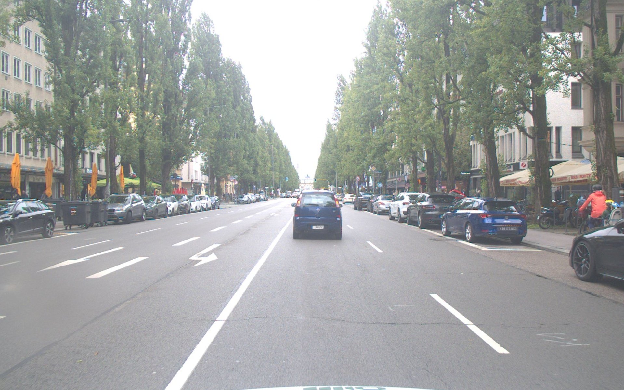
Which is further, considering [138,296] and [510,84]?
[510,84]

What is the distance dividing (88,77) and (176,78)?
20452 mm

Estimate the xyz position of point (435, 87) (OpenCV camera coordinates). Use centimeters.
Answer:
(732, -611, 3243)

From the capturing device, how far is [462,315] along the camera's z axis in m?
6.69

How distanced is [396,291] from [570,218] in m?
16.6

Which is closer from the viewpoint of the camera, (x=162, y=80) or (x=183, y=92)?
(x=162, y=80)

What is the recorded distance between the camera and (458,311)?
6970mm

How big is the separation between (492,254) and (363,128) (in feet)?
218

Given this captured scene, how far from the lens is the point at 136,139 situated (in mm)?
43722

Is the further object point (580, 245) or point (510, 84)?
point (510, 84)

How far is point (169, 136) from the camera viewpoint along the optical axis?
2224 inches

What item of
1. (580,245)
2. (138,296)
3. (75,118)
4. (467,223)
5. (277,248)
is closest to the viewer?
(138,296)

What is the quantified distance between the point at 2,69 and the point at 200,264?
123ft

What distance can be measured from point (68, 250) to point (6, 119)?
30.8 metres

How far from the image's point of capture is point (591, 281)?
9.54m

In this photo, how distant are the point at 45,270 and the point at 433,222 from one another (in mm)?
16767

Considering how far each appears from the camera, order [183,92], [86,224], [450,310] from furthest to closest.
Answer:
[183,92], [86,224], [450,310]

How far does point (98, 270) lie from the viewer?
1053 cm

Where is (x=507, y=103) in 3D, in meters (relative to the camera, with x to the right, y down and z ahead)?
(8.58, -3.79, 23.60)

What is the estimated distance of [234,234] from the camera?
19.5 m

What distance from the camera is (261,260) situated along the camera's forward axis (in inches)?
460

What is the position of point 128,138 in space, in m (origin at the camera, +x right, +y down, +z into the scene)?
(-15.46, -4.13, 42.99)

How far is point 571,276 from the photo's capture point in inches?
399
